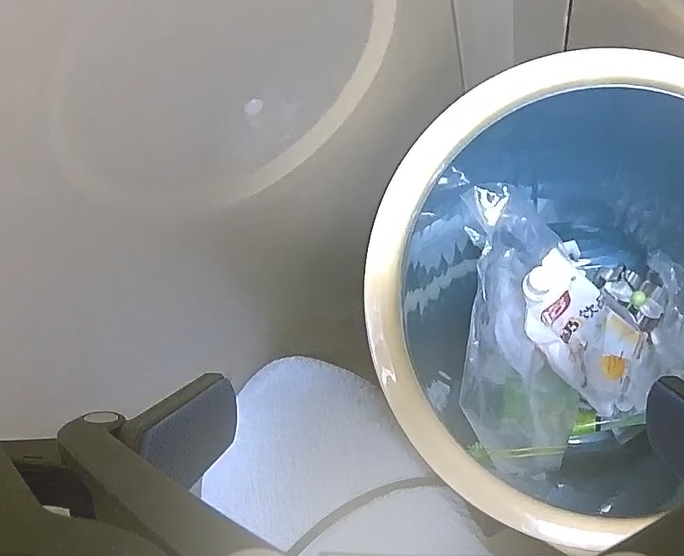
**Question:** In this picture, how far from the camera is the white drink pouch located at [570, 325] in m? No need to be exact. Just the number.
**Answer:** 0.42

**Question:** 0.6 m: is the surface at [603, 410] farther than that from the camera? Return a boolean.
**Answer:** false

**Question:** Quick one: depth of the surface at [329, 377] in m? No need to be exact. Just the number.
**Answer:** 0.35

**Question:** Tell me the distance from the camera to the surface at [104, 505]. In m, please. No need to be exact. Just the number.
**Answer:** 0.08

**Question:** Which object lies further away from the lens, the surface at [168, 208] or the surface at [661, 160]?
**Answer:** surface at [661, 160]

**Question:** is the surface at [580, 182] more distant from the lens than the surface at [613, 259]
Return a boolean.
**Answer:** false

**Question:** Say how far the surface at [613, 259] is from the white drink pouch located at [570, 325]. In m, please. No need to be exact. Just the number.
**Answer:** 0.14

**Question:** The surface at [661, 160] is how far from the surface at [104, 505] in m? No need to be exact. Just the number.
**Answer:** 0.42

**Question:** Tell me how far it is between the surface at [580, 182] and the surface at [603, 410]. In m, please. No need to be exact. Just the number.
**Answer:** 0.18

